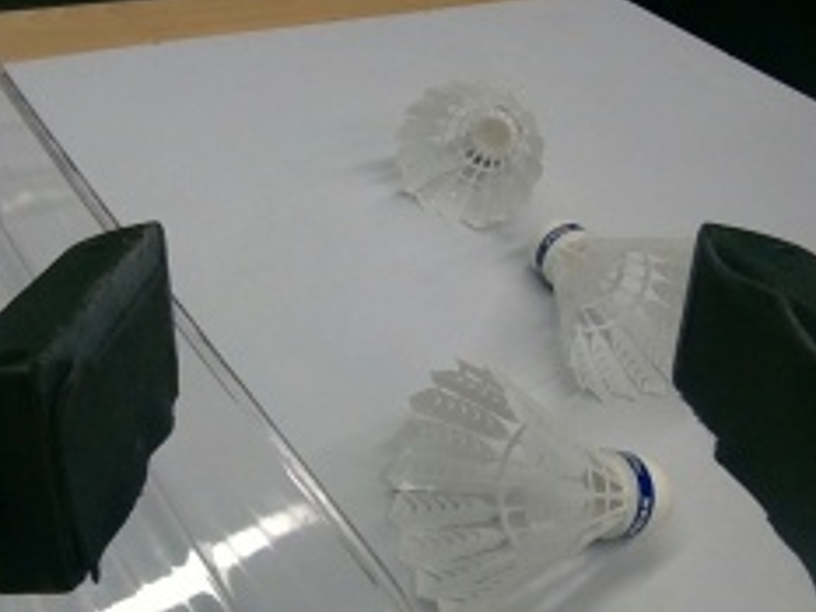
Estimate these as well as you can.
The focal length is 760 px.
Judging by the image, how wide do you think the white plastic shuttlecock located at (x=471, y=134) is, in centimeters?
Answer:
6.3 cm.
